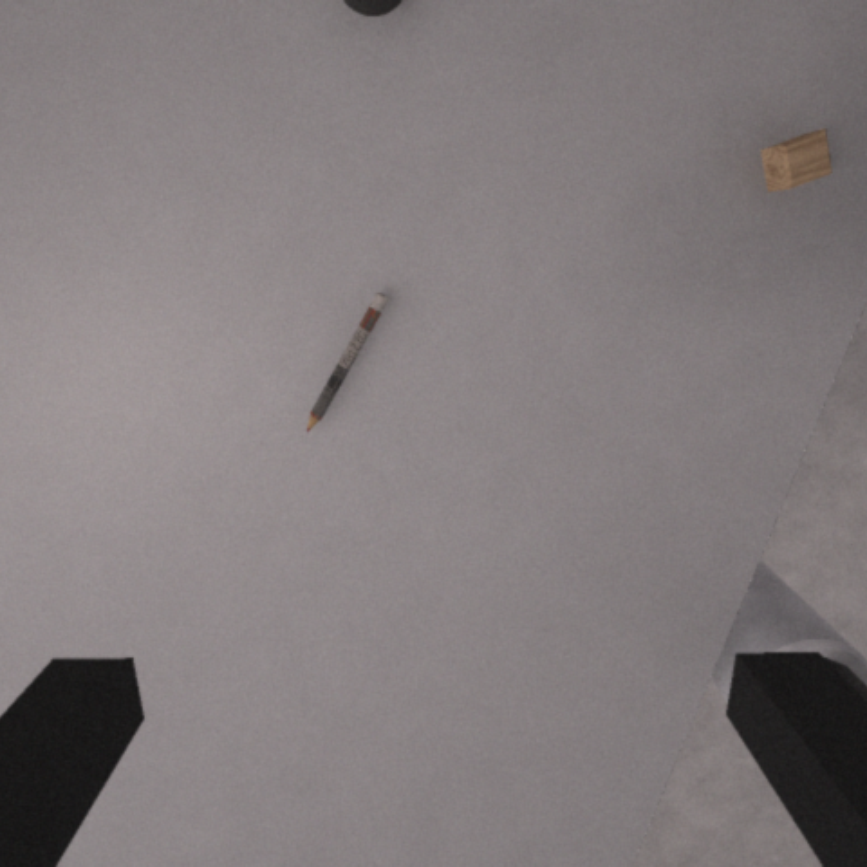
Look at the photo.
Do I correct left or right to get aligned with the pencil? Left.
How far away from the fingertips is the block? 32.1 centimeters.
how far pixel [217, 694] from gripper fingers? 37.9 centimeters.
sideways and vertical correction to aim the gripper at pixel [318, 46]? Left: 5.6 centimeters; up: 16.6 centimeters.
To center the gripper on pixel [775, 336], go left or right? Right.
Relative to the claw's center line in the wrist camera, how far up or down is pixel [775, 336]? Up: 2.1 centimeters.
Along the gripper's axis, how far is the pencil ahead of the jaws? 25.4 centimeters.
